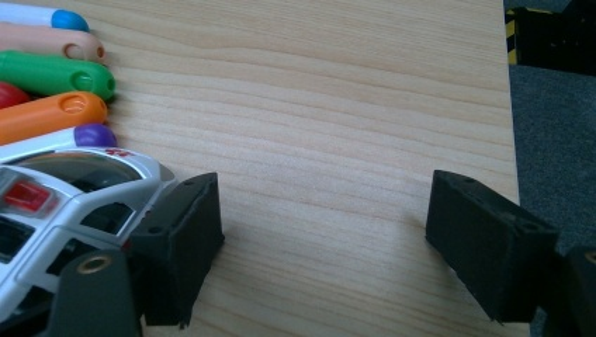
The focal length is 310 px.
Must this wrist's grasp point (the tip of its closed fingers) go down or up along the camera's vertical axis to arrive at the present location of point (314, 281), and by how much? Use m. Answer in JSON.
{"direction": "down", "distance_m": 0.030}

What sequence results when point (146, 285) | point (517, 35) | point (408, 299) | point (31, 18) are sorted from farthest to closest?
1. point (517, 35)
2. point (31, 18)
3. point (408, 299)
4. point (146, 285)

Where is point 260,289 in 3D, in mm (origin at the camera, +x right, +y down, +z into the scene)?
(-12, 39, 97)

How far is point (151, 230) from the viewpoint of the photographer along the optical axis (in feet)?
0.20

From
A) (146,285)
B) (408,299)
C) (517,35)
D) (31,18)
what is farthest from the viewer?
(517,35)

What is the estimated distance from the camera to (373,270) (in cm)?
10.0

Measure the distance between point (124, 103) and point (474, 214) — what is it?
141mm

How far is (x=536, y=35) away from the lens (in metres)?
0.96

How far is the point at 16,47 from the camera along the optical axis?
133 millimetres

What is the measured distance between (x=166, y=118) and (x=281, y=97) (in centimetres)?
5.1

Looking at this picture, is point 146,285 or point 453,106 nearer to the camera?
point 146,285

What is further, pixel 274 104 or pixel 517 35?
pixel 517 35

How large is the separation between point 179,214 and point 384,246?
69 mm

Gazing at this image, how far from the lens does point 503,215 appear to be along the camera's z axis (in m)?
0.06

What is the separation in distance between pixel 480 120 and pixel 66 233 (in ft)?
0.49

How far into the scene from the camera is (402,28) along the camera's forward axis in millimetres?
159

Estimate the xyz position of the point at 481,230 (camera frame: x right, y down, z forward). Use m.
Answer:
(0.042, 0.014, 0.069)

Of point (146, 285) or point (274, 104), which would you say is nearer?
point (146, 285)

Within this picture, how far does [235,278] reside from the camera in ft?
0.32

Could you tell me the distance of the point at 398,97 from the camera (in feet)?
0.45

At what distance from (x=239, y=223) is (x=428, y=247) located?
0.07 metres

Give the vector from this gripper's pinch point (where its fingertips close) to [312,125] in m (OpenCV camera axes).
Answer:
(-0.002, -0.025, 0.017)

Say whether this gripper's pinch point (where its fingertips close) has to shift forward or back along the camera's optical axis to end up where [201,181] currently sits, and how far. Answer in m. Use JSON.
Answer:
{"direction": "back", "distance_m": 0.030}

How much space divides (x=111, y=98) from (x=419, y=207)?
0.454 feet

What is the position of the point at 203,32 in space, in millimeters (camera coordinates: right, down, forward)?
(-49, -71, 159)

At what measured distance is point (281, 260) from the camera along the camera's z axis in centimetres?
10.1

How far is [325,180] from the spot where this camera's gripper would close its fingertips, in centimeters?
0.5
